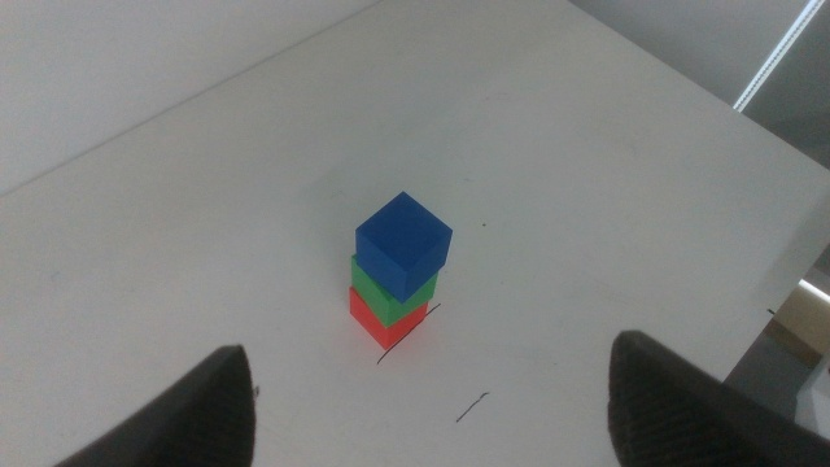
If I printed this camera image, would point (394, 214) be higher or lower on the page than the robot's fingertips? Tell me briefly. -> In the camera image, point (394, 214) appears higher than the robot's fingertips.
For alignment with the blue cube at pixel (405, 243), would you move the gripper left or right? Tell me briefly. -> Compared with the jaws, the blue cube at pixel (405, 243) is off to the left.
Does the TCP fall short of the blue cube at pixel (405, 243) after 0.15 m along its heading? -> yes
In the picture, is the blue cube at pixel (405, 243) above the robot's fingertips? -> Yes.
